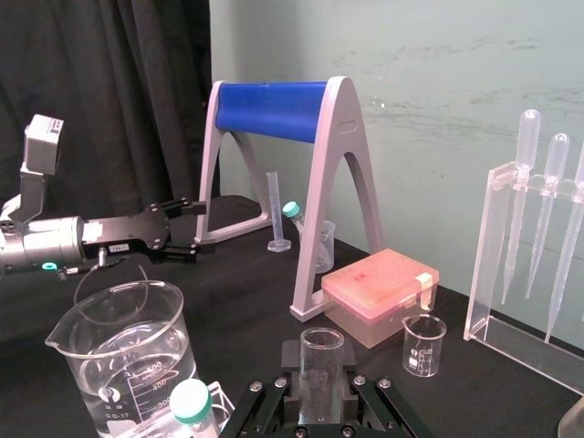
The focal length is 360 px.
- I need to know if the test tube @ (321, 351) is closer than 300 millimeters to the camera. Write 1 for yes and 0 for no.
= 1
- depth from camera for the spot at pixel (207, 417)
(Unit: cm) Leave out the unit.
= 19.7
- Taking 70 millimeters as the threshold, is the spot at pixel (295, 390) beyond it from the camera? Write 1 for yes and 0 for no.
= 1
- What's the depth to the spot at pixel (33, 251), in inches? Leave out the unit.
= 15.1
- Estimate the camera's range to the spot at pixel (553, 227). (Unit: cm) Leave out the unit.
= 58.1
